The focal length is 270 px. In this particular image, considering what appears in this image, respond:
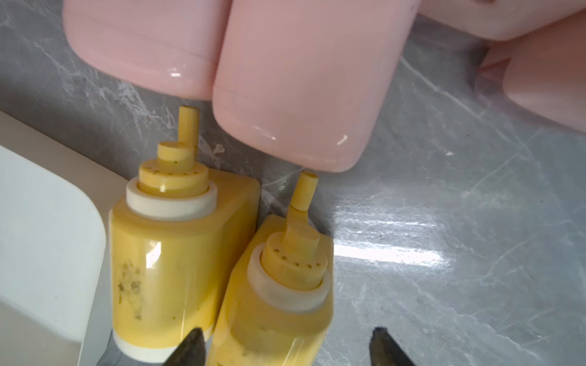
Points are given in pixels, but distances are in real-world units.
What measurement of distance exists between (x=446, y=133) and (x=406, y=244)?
65 millimetres

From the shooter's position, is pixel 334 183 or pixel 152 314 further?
pixel 334 183

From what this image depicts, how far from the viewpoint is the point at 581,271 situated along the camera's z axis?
0.15 m

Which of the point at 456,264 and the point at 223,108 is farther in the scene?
the point at 456,264

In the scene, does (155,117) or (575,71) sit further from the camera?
(155,117)

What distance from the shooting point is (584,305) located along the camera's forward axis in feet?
0.52

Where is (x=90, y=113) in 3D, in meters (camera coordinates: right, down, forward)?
(-0.138, -0.044, 0.180)

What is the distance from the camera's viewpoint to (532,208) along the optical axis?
15.1 centimetres

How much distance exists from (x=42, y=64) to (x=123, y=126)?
6.6 centimetres

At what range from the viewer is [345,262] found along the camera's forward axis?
0.18 metres

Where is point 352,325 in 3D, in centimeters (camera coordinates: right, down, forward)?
(4.2, 9.4, 18.7)

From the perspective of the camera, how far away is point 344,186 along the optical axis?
6.49 inches

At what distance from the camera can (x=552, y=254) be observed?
0.15m

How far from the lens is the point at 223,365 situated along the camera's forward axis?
106mm

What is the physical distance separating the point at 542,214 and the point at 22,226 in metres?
0.36

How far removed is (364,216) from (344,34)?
11.3cm

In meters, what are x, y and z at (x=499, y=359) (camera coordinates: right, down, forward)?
(0.136, 0.109, 0.176)

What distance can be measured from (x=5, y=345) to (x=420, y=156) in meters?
0.35

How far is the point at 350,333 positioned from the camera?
18.9cm

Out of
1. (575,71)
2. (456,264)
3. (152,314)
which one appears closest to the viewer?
(575,71)

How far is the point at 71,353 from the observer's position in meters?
0.23

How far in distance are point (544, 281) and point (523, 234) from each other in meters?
0.03

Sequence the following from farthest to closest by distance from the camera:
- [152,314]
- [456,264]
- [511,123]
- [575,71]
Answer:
[456,264], [511,123], [152,314], [575,71]
